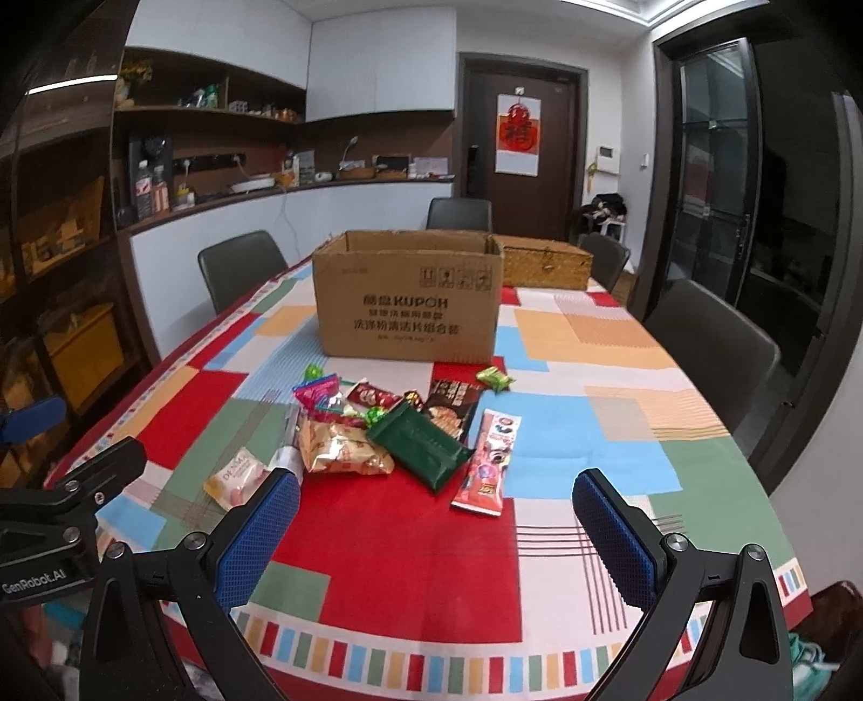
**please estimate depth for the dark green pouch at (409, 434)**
290 mm.

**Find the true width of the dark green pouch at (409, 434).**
46 mm.

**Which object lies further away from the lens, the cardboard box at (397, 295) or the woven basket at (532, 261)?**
The woven basket.

